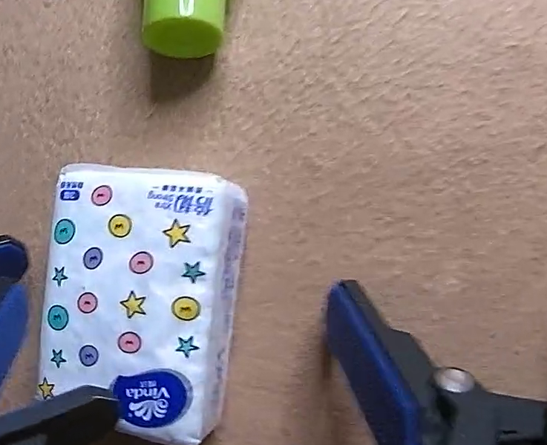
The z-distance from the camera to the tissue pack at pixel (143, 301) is 11.5cm.
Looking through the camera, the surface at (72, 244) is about 12.1cm away.
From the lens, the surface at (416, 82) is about 13.6cm away.
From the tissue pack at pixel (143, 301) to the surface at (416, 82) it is 10.4cm.
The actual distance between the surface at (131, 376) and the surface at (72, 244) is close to 4.1cm.
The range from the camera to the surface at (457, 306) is 12.7cm.
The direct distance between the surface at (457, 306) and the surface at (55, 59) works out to 17.5cm.
